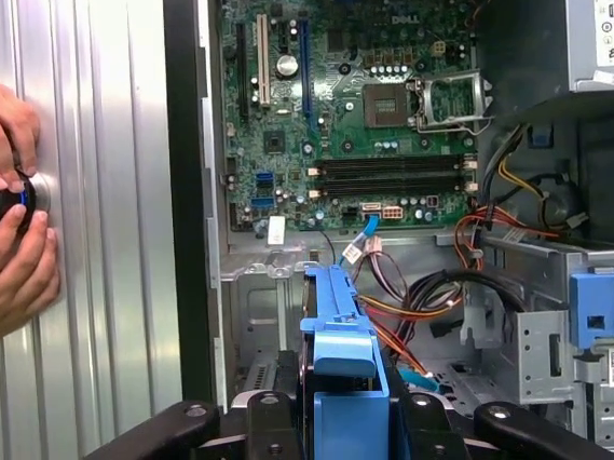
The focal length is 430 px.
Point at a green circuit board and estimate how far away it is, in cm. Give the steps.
Location: (336, 104)
Opposite edges: (346, 1), (351, 226)
Size in the image = sqrt((351 - 346)**2 + (226 - 1)**2) = 225 px
Real size ~ 22.0 cm
Depth = focal length * real size / size in the image = 430 * 22.0 / 225 = 42.0 cm
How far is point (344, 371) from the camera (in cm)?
11.8
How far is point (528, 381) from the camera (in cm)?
27.6
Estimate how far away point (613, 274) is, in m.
0.27
